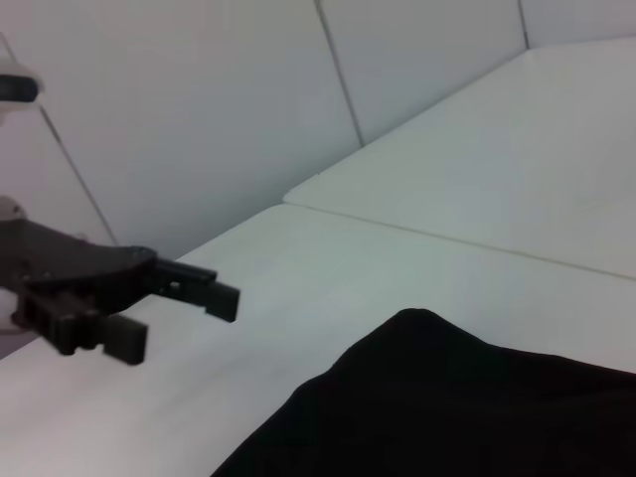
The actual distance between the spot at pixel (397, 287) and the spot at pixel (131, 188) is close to 0.387 metres.
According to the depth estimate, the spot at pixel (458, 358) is 0.390 metres from the camera.
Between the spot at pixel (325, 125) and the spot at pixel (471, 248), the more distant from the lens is the spot at pixel (325, 125).
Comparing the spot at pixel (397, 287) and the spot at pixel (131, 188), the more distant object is the spot at pixel (131, 188).
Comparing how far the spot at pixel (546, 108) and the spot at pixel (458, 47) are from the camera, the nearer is the spot at pixel (546, 108).
